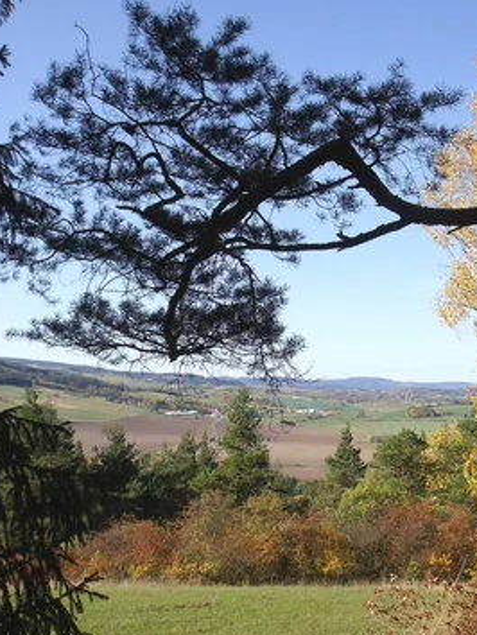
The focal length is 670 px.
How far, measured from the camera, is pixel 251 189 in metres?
3.11

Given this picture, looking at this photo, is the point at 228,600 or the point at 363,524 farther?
the point at 363,524

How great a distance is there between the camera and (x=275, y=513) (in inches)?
1030

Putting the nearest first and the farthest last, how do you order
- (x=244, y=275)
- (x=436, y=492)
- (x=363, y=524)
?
(x=244, y=275) → (x=363, y=524) → (x=436, y=492)

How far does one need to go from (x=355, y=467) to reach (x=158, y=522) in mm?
16677

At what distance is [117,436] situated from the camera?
1345 inches

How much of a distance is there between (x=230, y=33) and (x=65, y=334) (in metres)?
2.01

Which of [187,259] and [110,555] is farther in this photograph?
[110,555]

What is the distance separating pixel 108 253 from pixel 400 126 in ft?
5.89

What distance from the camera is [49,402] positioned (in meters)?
22.4

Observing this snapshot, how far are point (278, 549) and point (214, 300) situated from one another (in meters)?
22.9

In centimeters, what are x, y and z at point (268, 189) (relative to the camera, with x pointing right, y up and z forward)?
(13, 56, 284)

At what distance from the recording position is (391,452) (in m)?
33.8

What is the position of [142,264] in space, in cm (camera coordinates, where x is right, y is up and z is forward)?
(-53, 30, 379)

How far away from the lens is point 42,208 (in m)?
3.85

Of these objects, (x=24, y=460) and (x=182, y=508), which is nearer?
(x=24, y=460)

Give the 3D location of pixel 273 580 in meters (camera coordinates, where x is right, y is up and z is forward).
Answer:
(1.33, -9.42, 25.20)

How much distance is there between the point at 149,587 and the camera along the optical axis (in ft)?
70.9

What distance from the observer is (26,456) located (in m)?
3.49

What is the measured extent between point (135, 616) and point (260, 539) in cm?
941

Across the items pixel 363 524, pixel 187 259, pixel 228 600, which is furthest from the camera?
pixel 363 524

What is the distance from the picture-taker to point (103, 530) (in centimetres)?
2884

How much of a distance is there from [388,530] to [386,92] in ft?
80.1
